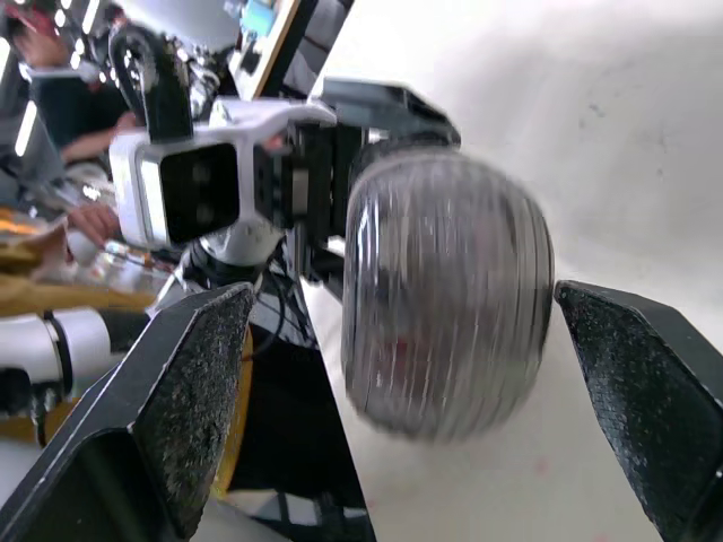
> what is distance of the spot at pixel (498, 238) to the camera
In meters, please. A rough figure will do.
about 0.09 m
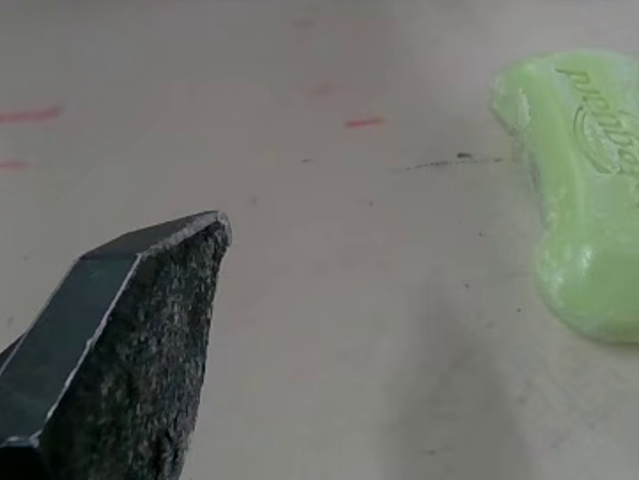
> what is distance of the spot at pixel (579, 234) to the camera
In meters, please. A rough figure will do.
about 0.15 m
